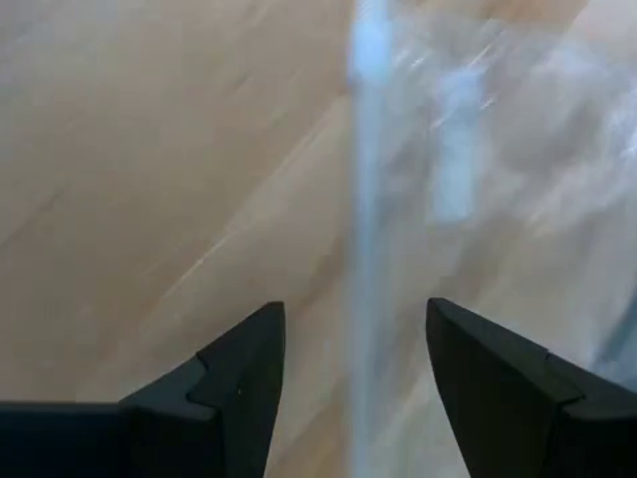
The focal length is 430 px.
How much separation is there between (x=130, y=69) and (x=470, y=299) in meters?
0.125

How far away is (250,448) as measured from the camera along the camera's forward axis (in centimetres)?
6.9

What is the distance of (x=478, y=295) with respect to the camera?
0.502ft

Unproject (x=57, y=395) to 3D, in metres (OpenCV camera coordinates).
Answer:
(-0.055, 0.033, 0.088)

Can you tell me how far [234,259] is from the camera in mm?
103

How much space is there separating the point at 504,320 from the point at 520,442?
0.108 metres

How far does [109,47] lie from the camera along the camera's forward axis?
8.1 cm

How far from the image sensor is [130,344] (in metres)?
0.094

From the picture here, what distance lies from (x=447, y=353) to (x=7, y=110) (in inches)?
3.76

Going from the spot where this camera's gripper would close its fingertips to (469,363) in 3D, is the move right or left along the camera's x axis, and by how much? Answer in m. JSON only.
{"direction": "right", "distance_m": 0.020}

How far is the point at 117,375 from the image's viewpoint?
0.094 meters

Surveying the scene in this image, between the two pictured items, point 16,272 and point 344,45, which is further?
point 344,45

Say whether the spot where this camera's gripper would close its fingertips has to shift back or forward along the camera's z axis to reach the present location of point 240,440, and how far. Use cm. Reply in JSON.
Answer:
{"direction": "back", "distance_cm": 4.7}

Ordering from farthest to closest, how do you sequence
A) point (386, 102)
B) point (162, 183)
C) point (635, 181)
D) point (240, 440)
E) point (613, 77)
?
1. point (635, 181)
2. point (613, 77)
3. point (386, 102)
4. point (162, 183)
5. point (240, 440)

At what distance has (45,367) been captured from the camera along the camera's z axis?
0.086 meters

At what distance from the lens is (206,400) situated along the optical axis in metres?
0.057

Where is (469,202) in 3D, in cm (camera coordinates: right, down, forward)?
(4.9, -1.2, 14.1)

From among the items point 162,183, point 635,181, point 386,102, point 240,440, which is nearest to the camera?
point 240,440

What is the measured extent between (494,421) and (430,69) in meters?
0.093

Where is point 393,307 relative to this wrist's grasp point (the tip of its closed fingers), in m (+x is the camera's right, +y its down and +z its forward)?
(0.015, 0.001, 0.024)

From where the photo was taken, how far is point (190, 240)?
9.7 centimetres

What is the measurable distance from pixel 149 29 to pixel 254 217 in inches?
1.76

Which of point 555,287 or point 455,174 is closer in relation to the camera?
point 455,174

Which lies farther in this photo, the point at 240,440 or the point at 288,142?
the point at 288,142

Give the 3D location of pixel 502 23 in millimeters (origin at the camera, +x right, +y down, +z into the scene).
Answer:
(57, -66, 133)

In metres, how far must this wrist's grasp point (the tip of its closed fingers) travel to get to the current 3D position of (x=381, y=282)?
0.023
